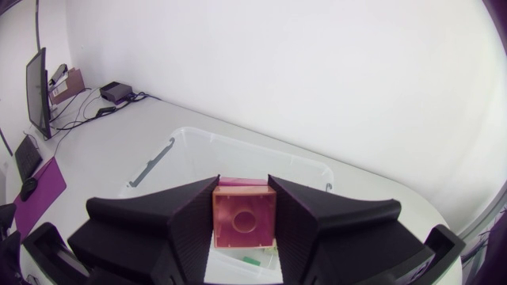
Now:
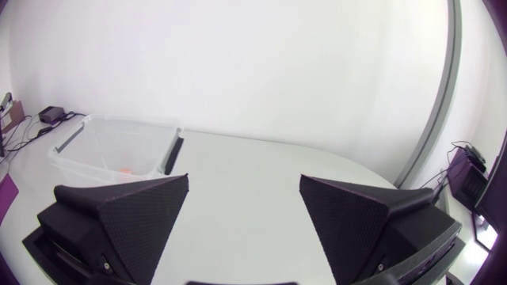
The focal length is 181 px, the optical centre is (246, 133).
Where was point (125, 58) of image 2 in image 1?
[224, 42]
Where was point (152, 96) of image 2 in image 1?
[256, 96]
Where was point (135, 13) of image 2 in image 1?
out of view
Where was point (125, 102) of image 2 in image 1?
[217, 94]
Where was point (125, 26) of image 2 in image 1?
[225, 3]
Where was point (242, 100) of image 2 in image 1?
[365, 125]
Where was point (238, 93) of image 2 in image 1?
[363, 117]
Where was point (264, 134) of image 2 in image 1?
[373, 164]
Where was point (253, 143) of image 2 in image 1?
[361, 173]
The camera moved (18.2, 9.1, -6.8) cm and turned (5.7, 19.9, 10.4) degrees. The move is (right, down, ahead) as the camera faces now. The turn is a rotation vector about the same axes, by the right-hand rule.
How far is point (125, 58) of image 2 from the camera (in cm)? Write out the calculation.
In image 1: (224, 42)
Lens distortion: too large to triangulate
Depth by eye ≈ 53.6 cm
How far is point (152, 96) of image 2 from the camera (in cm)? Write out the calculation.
In image 1: (256, 96)
Lens distortion: too large to triangulate
Depth by eye ≈ 61.4 cm
